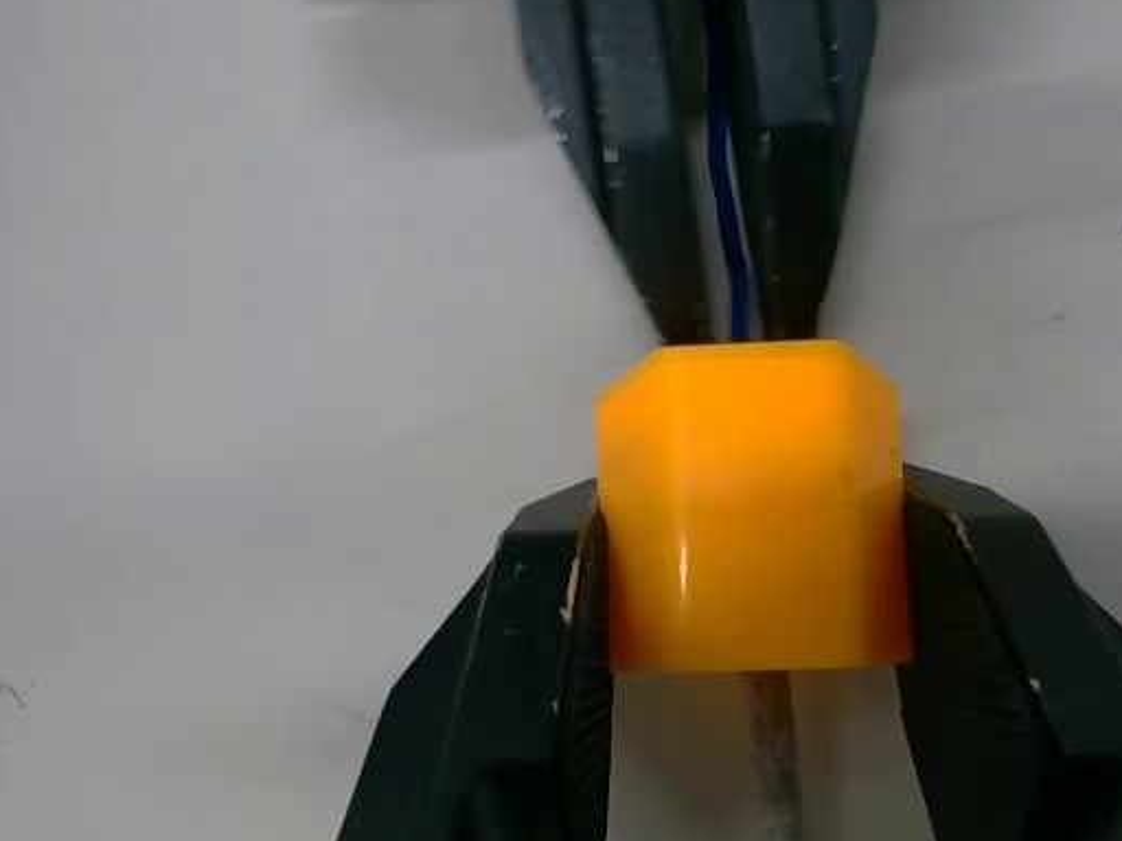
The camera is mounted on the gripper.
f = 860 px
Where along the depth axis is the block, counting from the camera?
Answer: The photo places the block at a depth of 78 millimeters.
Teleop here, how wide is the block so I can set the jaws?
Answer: A grasp on the block requires a jaw opening of about 29 millimeters.
